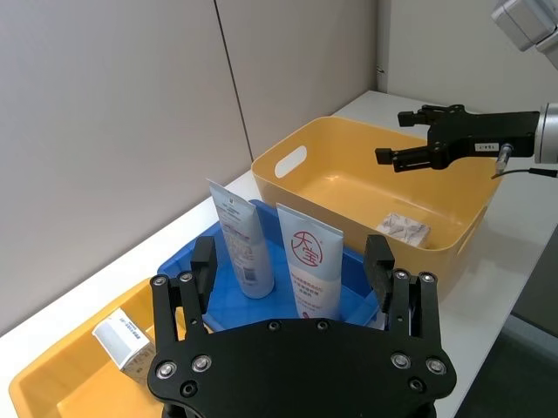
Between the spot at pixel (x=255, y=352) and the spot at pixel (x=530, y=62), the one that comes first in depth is the spot at pixel (x=255, y=352).
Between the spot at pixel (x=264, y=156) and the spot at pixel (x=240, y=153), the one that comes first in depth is the spot at pixel (x=264, y=156).
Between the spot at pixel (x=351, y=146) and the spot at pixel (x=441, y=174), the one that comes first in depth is the spot at pixel (x=441, y=174).
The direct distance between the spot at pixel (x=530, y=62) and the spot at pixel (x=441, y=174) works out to 392 millimetres.
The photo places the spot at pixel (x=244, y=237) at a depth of 383 millimetres.
